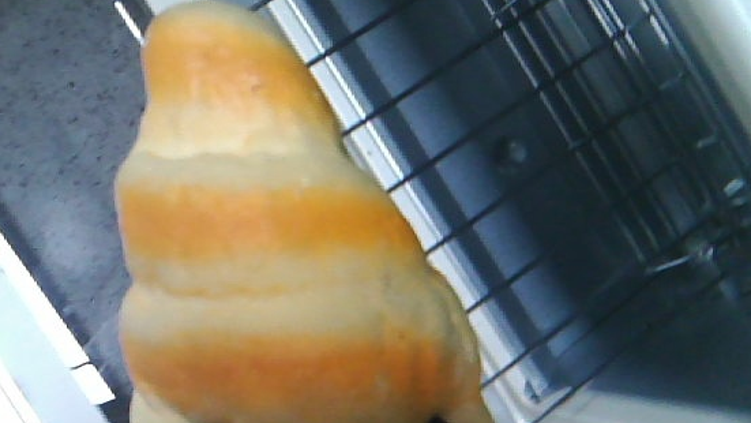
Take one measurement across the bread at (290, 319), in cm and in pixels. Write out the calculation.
Physical span ≈ 6.0 cm
Edges: (121, 338), (459, 302)
Span in pixels = √((459 − 121)² + (338 − 302)²) = 340 px
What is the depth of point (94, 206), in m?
0.267
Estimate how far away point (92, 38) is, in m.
0.272
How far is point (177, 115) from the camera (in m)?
0.115
